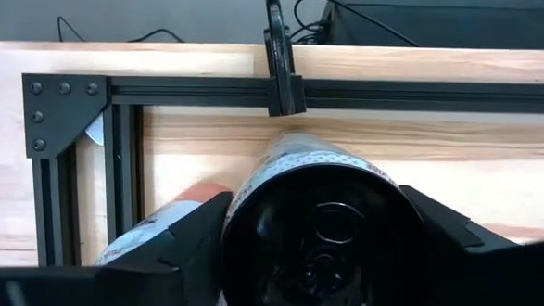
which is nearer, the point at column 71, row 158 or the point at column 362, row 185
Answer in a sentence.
In the depth comparison of the point at column 71, row 158 and the point at column 362, row 185, the closer one is the point at column 362, row 185.
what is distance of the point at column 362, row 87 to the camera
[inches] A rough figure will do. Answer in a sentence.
Seen from the camera, the point at column 362, row 87 lies at a depth of 8 inches.
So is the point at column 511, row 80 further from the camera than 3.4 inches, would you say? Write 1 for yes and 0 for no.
1
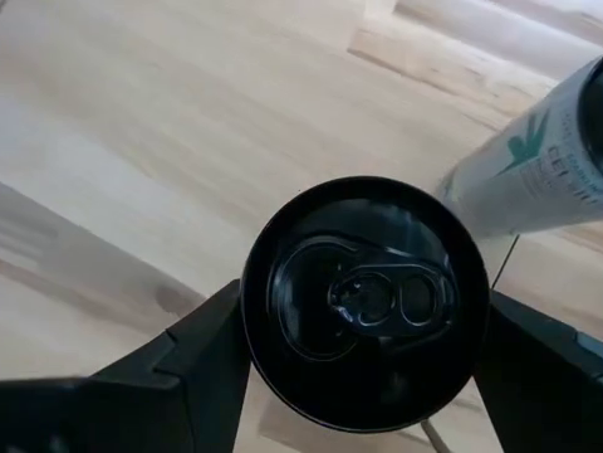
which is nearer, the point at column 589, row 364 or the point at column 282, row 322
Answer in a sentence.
In the depth comparison of the point at column 589, row 364 and the point at column 282, row 322, the closer one is the point at column 589, row 364.
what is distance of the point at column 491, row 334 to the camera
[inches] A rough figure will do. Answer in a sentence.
Seen from the camera, the point at column 491, row 334 lies at a depth of 3 inches.
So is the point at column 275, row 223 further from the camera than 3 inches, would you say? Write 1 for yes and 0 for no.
1
